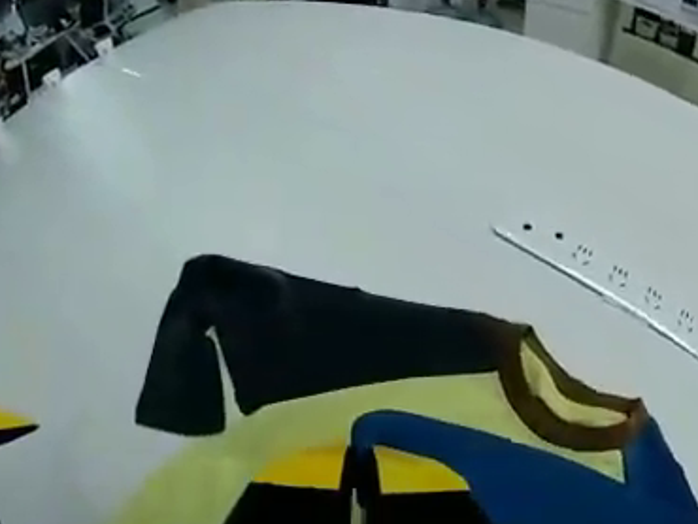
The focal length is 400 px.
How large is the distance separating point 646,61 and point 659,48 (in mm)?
352

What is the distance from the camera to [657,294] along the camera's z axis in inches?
11.53

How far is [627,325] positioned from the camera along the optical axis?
0.281 meters

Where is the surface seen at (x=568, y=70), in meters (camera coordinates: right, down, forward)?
(0.412, -0.360, 0.603)

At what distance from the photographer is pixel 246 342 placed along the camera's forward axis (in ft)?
1.000

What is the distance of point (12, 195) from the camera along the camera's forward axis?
1.865ft

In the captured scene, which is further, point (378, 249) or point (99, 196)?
point (99, 196)

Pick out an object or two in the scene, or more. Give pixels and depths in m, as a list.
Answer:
- blue sleeve [574,506]: 0.195 m
- brown collar [580,406]: 0.240 m
- black sleeve [293,336]: 0.307 m

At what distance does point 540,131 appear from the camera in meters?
0.474

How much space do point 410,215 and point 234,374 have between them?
0.734 feet

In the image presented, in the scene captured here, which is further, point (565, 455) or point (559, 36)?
point (559, 36)

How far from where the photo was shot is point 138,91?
0.761 metres

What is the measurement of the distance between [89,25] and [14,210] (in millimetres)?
4268

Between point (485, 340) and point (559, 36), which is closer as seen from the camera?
point (485, 340)

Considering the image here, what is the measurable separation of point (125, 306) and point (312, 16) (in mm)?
957

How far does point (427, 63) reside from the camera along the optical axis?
0.641 m

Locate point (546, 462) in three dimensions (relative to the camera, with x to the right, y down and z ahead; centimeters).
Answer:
(13.1, 13.4, 21.7)

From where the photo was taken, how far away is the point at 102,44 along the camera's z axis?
105.9cm
